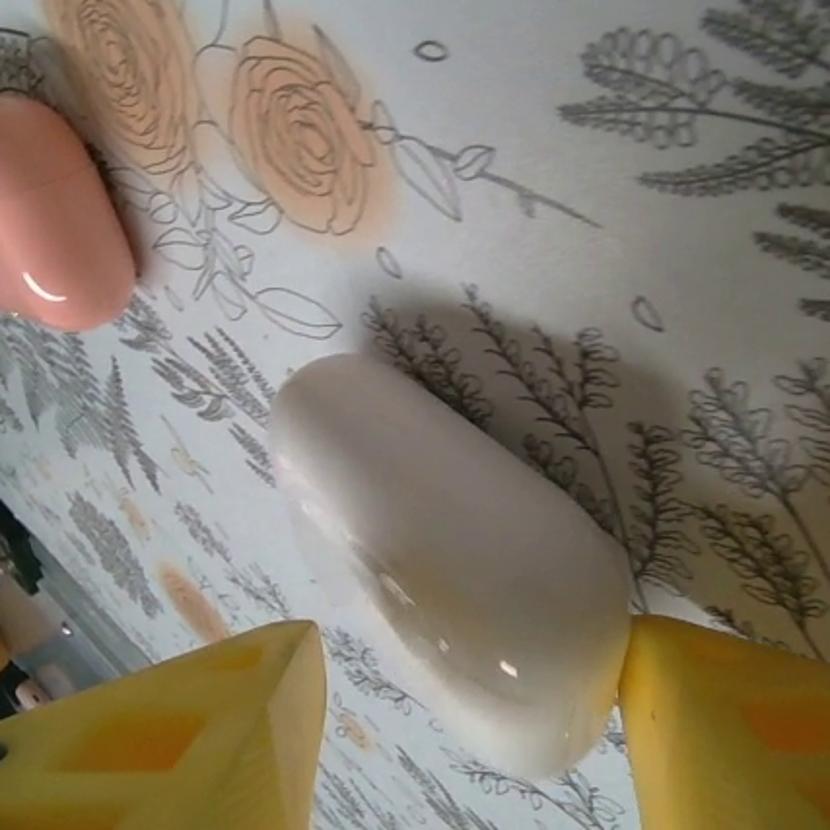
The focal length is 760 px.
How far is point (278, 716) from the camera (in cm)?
7.4
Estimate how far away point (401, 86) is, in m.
0.085
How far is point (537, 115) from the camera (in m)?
0.076
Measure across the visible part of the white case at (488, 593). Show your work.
Physical size ≈ 6.1 cm
Edge pixels: (280, 388), (610, 712)
Size in pixels = √((610 − 280)² + (712 − 388)²) = 462 px
